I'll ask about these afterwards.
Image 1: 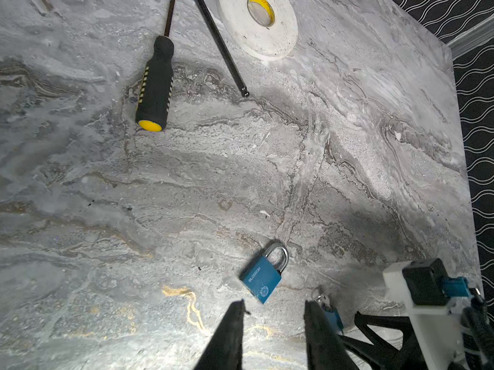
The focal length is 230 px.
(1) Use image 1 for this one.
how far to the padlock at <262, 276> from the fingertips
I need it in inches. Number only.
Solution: 6.3
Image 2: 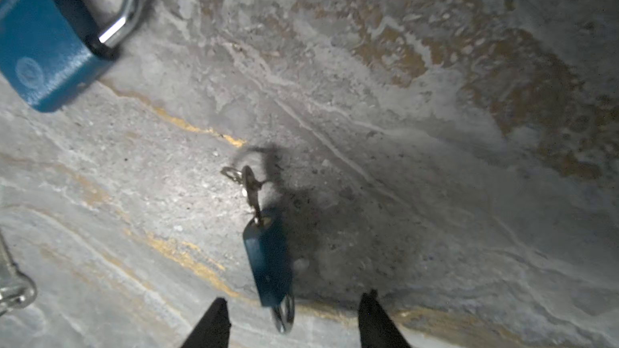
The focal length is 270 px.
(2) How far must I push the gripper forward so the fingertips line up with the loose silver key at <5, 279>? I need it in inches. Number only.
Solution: 1.4
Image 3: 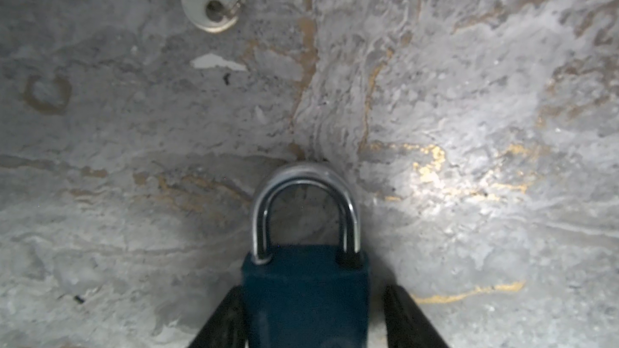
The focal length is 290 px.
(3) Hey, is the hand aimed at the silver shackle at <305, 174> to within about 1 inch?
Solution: no
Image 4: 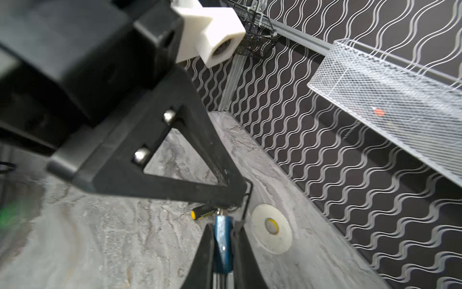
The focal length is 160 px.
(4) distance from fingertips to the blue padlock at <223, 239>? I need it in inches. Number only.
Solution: 0.5
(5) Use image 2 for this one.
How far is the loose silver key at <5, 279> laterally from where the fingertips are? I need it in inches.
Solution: left by 5.6
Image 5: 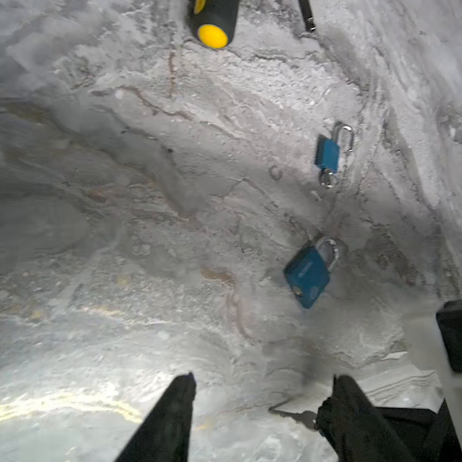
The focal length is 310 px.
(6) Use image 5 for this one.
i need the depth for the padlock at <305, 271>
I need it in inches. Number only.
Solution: 10.1
